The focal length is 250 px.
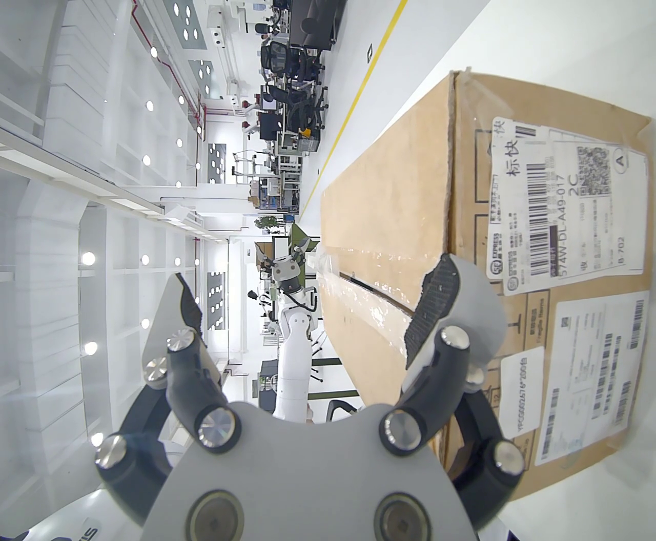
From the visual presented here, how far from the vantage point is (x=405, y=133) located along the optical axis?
0.136m

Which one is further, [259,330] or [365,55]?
[259,330]

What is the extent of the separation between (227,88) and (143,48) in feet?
5.885

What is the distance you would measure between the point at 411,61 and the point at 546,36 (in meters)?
1.665

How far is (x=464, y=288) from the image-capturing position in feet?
0.252

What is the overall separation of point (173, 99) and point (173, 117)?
1.333 ft

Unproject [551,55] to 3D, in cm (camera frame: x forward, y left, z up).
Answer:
(18.3, -20.0, 17.5)

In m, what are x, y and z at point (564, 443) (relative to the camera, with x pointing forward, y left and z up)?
(0.117, -0.136, -0.103)

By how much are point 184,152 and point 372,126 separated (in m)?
5.805

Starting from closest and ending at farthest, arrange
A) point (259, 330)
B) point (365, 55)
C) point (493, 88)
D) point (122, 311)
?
point (493, 88) → point (365, 55) → point (122, 311) → point (259, 330)

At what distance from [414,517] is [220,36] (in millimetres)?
6645

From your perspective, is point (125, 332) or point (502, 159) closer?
point (502, 159)

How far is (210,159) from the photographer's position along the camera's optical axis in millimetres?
6224

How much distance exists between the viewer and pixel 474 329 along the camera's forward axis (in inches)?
2.88

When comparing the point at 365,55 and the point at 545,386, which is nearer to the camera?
the point at 545,386

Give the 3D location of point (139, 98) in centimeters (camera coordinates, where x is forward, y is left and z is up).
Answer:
(435.6, 340.6, 300.9)

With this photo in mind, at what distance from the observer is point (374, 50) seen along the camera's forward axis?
1.933 m

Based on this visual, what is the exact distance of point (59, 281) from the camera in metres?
3.479

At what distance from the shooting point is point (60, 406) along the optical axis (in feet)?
10.786

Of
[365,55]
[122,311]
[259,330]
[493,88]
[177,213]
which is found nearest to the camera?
[493,88]

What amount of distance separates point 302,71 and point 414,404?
4425 mm

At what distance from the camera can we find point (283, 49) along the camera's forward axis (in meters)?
3.319

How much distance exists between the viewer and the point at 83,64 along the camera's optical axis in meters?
3.098
